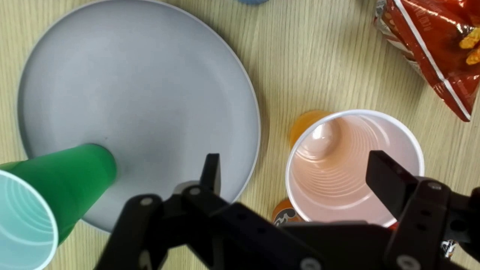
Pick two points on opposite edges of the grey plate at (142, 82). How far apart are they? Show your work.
Actual size ≈ 26.5 cm
Edge pixels: (21, 136), (250, 80)
Apparent size = sqrt((250 - 21)^2 + (136 - 80)^2) = 236 px
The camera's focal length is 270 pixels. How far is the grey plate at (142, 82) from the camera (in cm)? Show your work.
Depth = focal length * actual size / apparent size = 270 * 26.5 / 236 = 30.3 cm
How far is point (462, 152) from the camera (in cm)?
30.0
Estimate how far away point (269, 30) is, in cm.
28.6
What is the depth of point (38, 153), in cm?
31.6
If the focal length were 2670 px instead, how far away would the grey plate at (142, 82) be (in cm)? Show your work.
Depth = focal length * actual size / apparent size = 2670 * 26.5 / 236 = 299.8 cm
